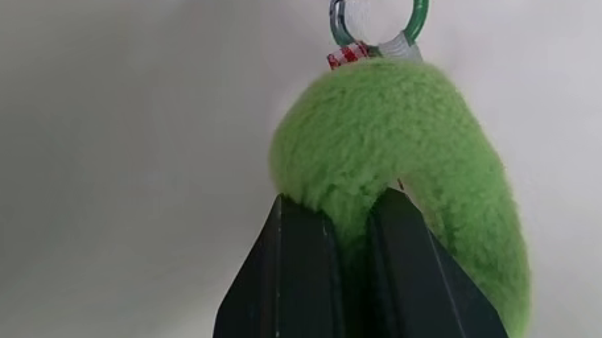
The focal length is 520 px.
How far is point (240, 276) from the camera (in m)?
0.07
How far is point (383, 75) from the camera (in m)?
0.09
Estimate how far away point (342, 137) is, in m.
0.08
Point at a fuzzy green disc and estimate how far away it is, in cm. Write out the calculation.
Position in the image: (416, 167)
Endpoints: (310, 86), (530, 288)
Size in pixels = √((530 - 310)² + (288 - 86)²) = 299 px
True size ≈ 5.5 cm
Depth = focal length · true size / size in pixels = 520 · 5.5 / 299 = 9.6 cm
